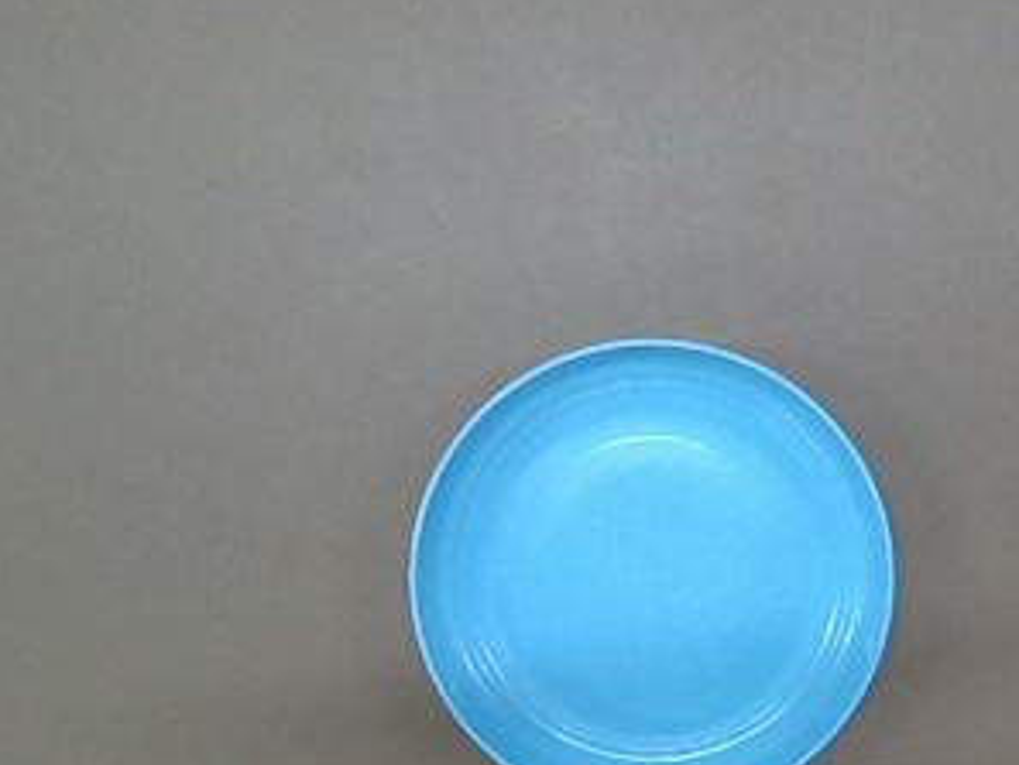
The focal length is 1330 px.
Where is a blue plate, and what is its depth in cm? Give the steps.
Location: (650, 550)
Edges: (413, 578), (893, 578)
Size in the image = 893 - 413 = 480 px
Actual size ≈ 19.6 cm
Depth = focal length × actual size / size in the image = 1330 × 19.6 / 480 = 54.3 cm
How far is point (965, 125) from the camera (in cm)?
54.9
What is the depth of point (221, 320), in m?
0.545
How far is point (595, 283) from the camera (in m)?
0.550
